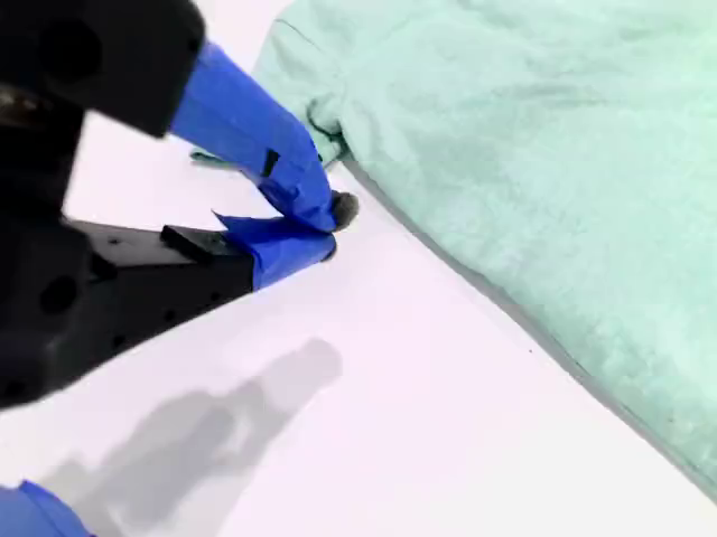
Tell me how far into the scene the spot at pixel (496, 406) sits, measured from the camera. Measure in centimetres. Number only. 14.3
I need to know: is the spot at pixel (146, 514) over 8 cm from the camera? yes
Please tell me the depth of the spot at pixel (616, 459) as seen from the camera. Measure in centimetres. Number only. 12.8
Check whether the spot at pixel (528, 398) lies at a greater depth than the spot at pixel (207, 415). no
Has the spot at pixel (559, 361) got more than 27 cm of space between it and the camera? no
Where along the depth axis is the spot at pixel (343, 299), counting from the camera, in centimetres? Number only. 18.0
